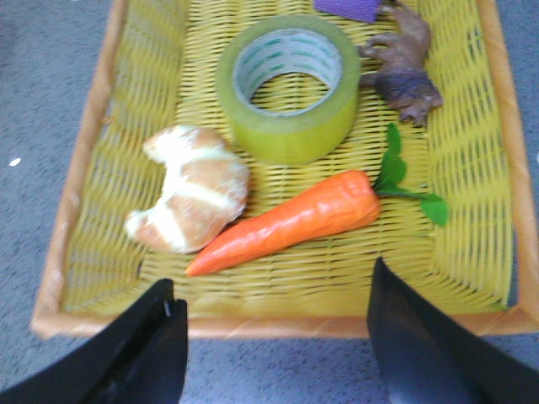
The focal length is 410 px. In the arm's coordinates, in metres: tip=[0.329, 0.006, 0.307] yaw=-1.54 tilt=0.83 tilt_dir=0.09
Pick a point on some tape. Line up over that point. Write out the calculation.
Tape: pixel (283, 44)
Spot straight below the gripper: (296, 363)
Error right in the image ≈ 0.002 m
Error up in the image ≈ 0.238 m
Image right, in the arm's axes = (cos(yaw), sin(yaw)) = (cos(-1.54), sin(-1.54)) = (0.031, -1.000)
Image up, in the arm's axes = (-sin(yaw), cos(yaw)) = (1.000, 0.031)
Move = error right × image right + error up × image up = 0.002 × (0.031, -1.000) + 0.238 × (1.000, 0.031) = (0.238, 0.005) m
New position = tip + move = (0.329, 0.006) + (0.238, 0.005) = (0.567, 0.011) m
Length of the move = √(0.238² + 0.005²) = 0.238 m
Lined up to begin with (within 0.02 m)? 0.238 ≥ 0.02, so no
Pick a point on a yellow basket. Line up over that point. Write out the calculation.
Yellow basket: pixel (307, 289)
Spot straight below the gripper: (296, 363)
Error right in the image ≈ 0.011 m
Error up in the image ≈ 0.046 m
Image right, in the arm's axes = (cos(yaw), sin(yaw)) = (cos(-1.54), sin(-1.54)) = (0.031, -1.000)
Image up, in the arm's axes = (-sin(yaw), cos(yaw)) = (1.000, 0.031)
Move = error right × image right + error up × image up = 0.011 × (0.031, -1.000) + 0.046 × (1.000, 0.031) = (0.046, -0.010) m
New position = tip + move = (0.329, 0.006) + (0.046, -0.010) = (0.375, -0.004) m
Length of the move = √(0.046² + (-0.010)²) = 0.047 m
Lined up to begin with (within 0.02 m)? 0.047 ≥ 0.02, so no
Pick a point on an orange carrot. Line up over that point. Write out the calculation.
Orange carrot: pixel (341, 204)
Spot straight below the gripper: (296, 363)
Error right in the image ≈ 0.037 m
Error up in the image ≈ 0.094 m
Image right, in the arm's axes = (cos(yaw), sin(yaw)) = (cos(-1.54), sin(-1.54)) = (0.031, -1.000)
Image up, in the arm's axes = (-sin(yaw), cos(yaw)) = (1.000, 0.031)
Move = error right × image right + error up × image up = 0.037 × (0.031, -1.000) + 0.094 × (1.000, 0.031) = (0.095, -0.034) m
New position = tip + move = (0.329, 0.006) + (0.095, -0.034) = (0.424, -0.028) m
Length of the move = √(0.095² + (-0.034)²) = 0.101 m
Lined up to begin with (within 0.02 m)? 0.101 ≥ 0.02, so no
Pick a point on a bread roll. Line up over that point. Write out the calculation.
Bread roll: pixel (206, 178)
Spot straight below the gripper: (296, 363)
Error right in the image ≈ -0.054 m
Error up in the image ≈ 0.112 m
Image right, in the arm's axes = (cos(yaw), sin(yaw)) = (cos(-1.54), sin(-1.54)) = (0.031, -1.000)
Image up, in the arm's axes = (-sin(yaw), cos(yaw)) = (1.000, 0.031)
Move = error right × image right + error up × image up = -0.054 × (0.031, -1.000) + 0.112 × (1.000, 0.031) = (0.110, 0.057) m
New position = tip + move = (0.329, 0.006) + (0.110, 0.057) = (0.439, 0.063) m
Length of the move = √(0.110² + 0.057²) = 0.124 m
Lined up to begin with (within 0.02 m)? 0.124 ≥ 0.02, so no
